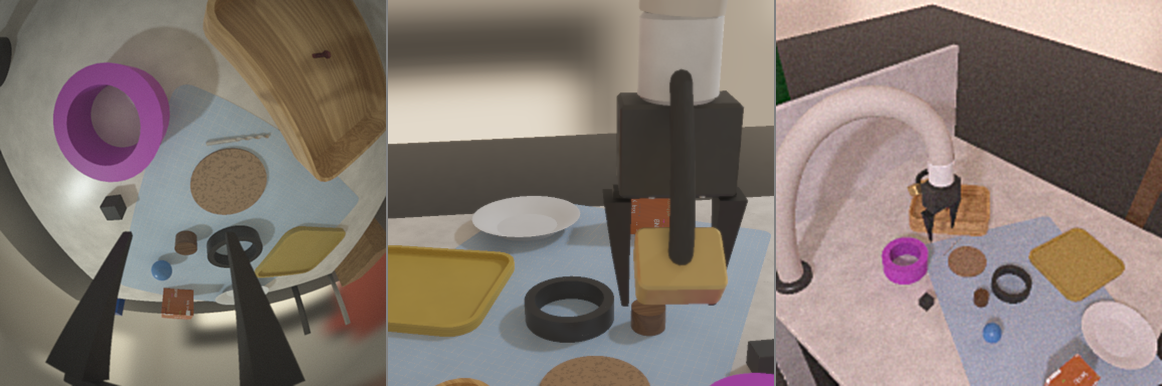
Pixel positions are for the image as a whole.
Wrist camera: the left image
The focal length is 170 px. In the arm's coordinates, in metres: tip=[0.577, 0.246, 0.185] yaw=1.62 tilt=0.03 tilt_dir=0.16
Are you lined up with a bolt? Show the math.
Bolt: pixel (322, 54)
Where the gripper would land: (184, 158)
Error right in the picture ≈ 0.153 m
Error up in the picture ≈ 0.143 m
Picture right, in the arm's axes = (cos(yaw), sin(yaw)) = (cos(1.62), sin(1.62)) = (-0.049, 0.999)
Picture up, in the arm's axes = (-sin(yaw), cos(yaw)) = (-0.999, -0.049)
Move = error right × picture right + error up × picture up = 0.153 × (-0.049, 0.999) + 0.143 × (-0.999, -0.049) = (-0.150, 0.146) m
Target = tip + move = (0.577, 0.246) + (-0.150, 0.146) = (0.427, 0.392) m
Distance to move = √((-0.150)² + 0.146²) = 0.209 m
Lined up (within 0.02 m)? 0.209 ≥ 0.02, so no
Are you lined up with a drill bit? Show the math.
Drill bit: pixel (235, 140)
Where the gripper would land: (184, 158)
Error right in the picture ≈ 0.057 m
Error up in the picture ≈ 0.024 m
Picture right, in the arm's axes = (cos(yaw), sin(yaw)) = (cos(1.62), sin(1.62)) = (-0.049, 0.999)
Picture up, in the arm's axes = (-sin(yaw), cos(yaw)) = (-0.999, -0.049)
Move = error right × picture right + error up × picture up = 0.057 × (-0.049, 0.999) + 0.024 × (-0.999, -0.049) = (-0.027, 0.056) m
Target = tip + move = (0.577, 0.246) + (-0.027, 0.056) = (0.550, 0.302) m
Distance to move = √((-0.027)² + 0.056²) = 0.062 m
Lined up (within 0.02 m)? 0.062 ≥ 0.02, so no
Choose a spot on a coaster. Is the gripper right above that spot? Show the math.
Coaster: pixel (228, 181)
Where the gripper would land: (184, 158)
Error right in the picture ≈ 0.055 m
Error up in the picture ≈ -0.031 m
Picture right, in the arm's axes = (cos(yaw), sin(yaw)) = (cos(1.62), sin(1.62)) = (-0.049, 0.999)
Picture up, in the arm's axes = (-sin(yaw), cos(yaw)) = (-0.999, -0.049)
Move = error right × picture right + error up × picture up = 0.055 × (-0.049, 0.999) + (-0.031) × (-0.999, -0.049) = (0.028, 0.056) m
Target = tip + move = (0.577, 0.246) + (0.028, 0.056) = (0.605, 0.302) m
Distance to move = √(0.028² + 0.056²) = 0.063 m
Lined up (within 0.02 m)? 0.063 ≥ 0.02, so no
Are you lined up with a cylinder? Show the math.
Cylinder: pixel (185, 243)
Where the gripper would land: (184, 158)
Error right in the picture ≈ -0.002 m
Error up in the picture ≈ -0.127 m
Picture right, in the arm's axes = (cos(yaw), sin(yaw)) = (cos(1.62), sin(1.62)) = (-0.049, 0.999)
Picture up, in the arm's axes = (-sin(yaw), cos(yaw)) = (-0.999, -0.049)
Move = error right × picture right + error up × picture up = -0.002 × (-0.049, 0.999) + (-0.127) × (-0.999, -0.049) = (0.127, 0.004) m
Target = tip + move = (0.577, 0.246) + (0.127, 0.004) = (0.704, 0.250) m
Distance to move = √(0.127² + 0.004²) = 0.127 m
Lined up (within 0.02 m)? 0.127 ≥ 0.02, so no
